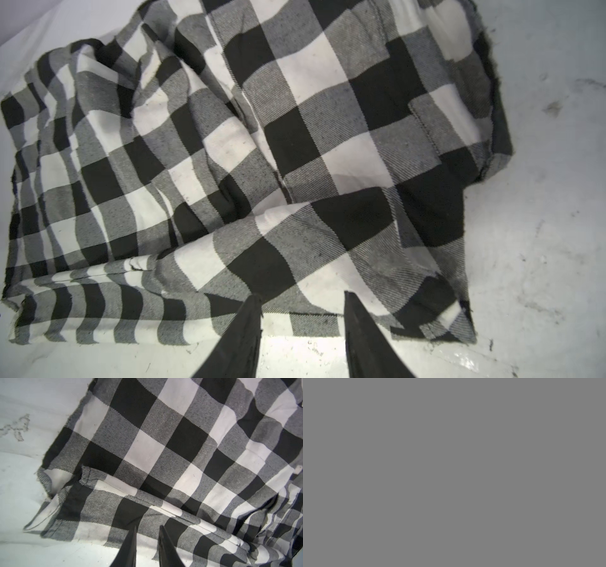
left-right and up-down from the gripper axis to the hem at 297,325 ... 0.001 m left; 0.072 m down
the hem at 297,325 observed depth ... 0.159 m
